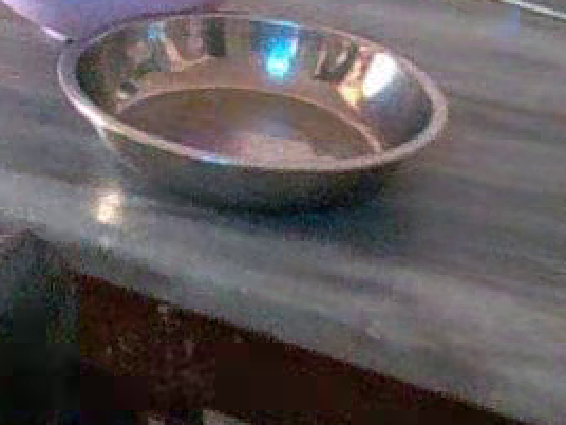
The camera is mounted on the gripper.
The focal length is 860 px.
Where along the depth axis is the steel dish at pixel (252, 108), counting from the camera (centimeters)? 33.0 centimeters
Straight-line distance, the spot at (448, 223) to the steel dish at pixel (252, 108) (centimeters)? 8.9 centimeters
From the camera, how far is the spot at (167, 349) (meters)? 0.271 meters
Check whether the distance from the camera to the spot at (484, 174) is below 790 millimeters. Yes
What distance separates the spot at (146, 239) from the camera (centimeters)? 26.9 centimeters
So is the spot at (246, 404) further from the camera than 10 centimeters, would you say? Yes
